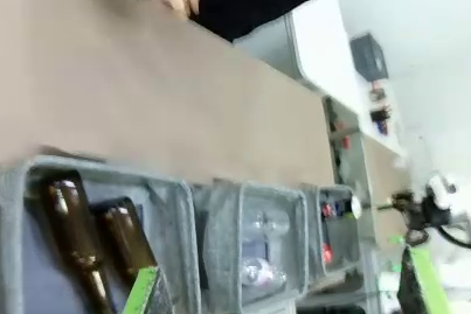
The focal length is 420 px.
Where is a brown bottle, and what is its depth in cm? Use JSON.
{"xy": [62, 192], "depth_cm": 47.5}
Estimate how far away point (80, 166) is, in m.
0.468
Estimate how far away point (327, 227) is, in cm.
115.9
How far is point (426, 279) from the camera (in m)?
0.109
